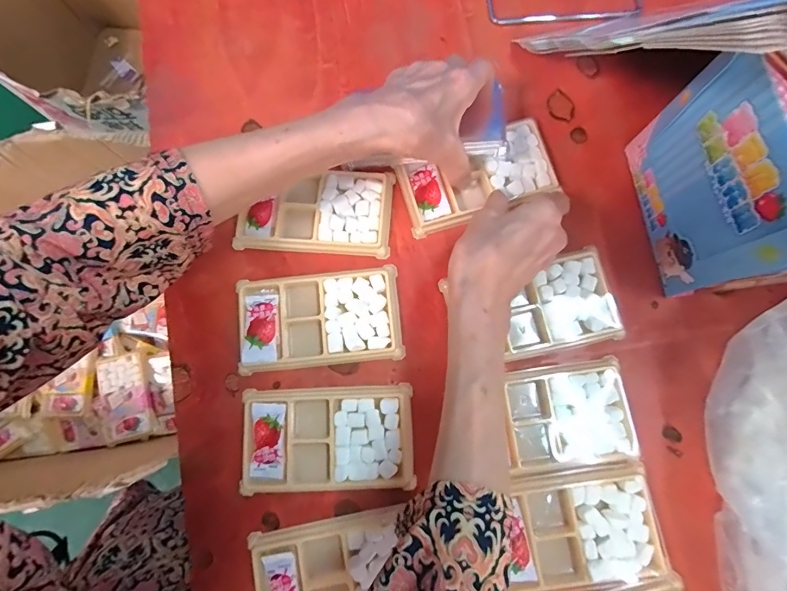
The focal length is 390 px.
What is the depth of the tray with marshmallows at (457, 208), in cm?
35.5
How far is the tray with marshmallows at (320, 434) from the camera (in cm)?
31.5
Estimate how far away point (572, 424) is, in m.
0.307
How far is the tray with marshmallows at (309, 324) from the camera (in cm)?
33.1
